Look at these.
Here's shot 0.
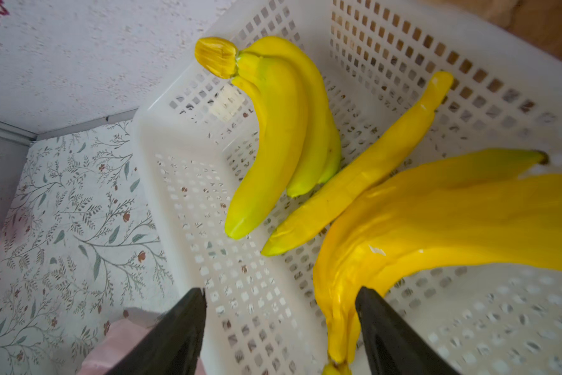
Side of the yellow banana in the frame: right.
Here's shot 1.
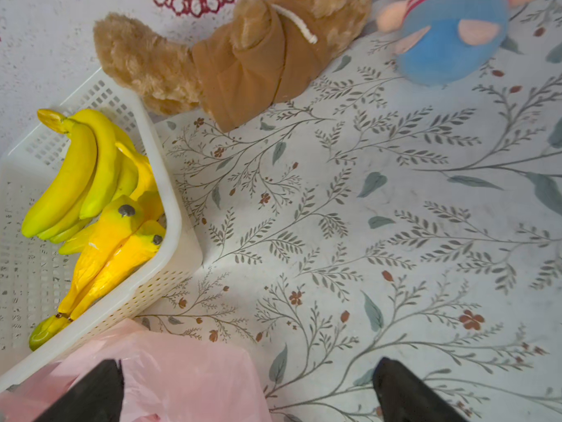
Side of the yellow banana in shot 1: left.
